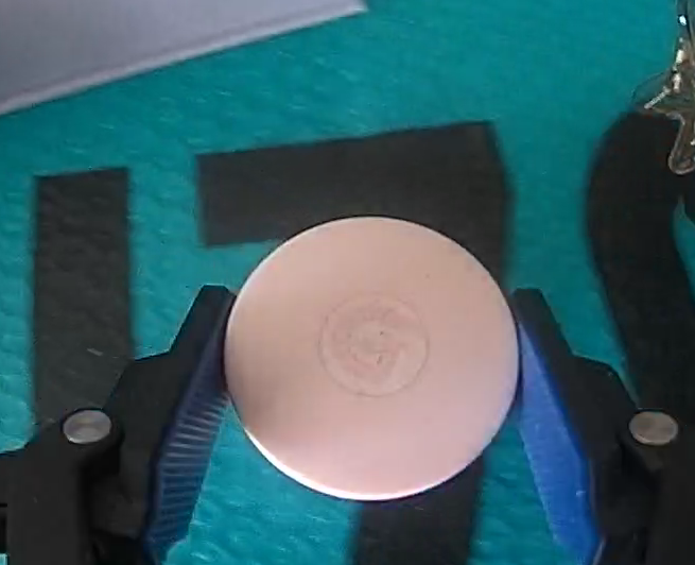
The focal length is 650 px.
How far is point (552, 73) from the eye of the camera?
159 mm

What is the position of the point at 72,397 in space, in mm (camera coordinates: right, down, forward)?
(-57, 27, 128)

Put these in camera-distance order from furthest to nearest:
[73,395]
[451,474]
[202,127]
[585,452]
[202,127]
[73,395]
[451,474]
[585,452]

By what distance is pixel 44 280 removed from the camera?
0.446ft

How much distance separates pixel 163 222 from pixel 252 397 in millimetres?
53

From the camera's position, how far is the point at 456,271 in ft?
0.372

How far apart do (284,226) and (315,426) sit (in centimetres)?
5.2

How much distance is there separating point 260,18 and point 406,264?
0.263ft

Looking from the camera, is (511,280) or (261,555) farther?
(511,280)

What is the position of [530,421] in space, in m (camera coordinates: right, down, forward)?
(0.029, 0.024, 0.103)

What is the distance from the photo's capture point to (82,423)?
0.277 feet

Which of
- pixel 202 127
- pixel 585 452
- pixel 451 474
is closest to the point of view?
pixel 585 452

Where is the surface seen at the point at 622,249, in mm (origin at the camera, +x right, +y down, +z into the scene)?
(64, -6, 143)

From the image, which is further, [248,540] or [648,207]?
[648,207]

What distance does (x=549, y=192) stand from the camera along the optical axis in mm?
147

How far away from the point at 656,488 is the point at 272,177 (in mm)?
105

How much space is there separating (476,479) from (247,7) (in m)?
0.119

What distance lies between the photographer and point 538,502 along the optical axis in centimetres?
12.4

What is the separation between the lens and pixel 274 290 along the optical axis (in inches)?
4.45

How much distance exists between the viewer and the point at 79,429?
8.3cm

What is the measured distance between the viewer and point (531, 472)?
0.126m

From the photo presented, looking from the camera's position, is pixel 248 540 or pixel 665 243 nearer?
pixel 248 540

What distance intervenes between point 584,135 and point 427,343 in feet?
0.255
